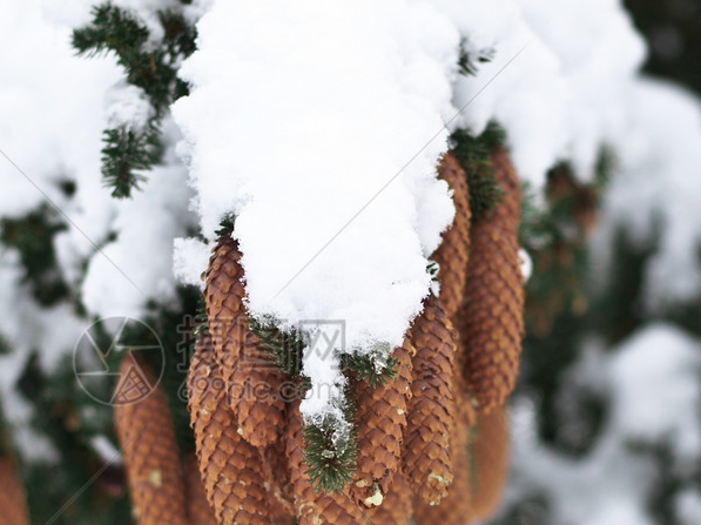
Operator: I need the actual distance from point (15, 285) to the elongated cone at pixel (496, 296), not the on-screen one. Reply in plain English.
Robot: ~30.0 centimeters
Operator: Tell me the depth offset from point (352, 483) to point (133, 314). Reply in plain English.
Robot: 16.3 centimeters more distance.
Operator: distance from camera to the elongated cone at pixel (496, 296)? Reply in plain English.
Robot: Approximately 57.6 centimeters.
Operator: Who is nearer to the camera, point (15, 285) or point (355, 36)? Reply in plain English.
Robot: Point (355, 36) is nearer.
Operator: Distance from point (352, 483) to point (133, 314)? Reply in plain English.
Robot: It's about 20.2 centimeters.
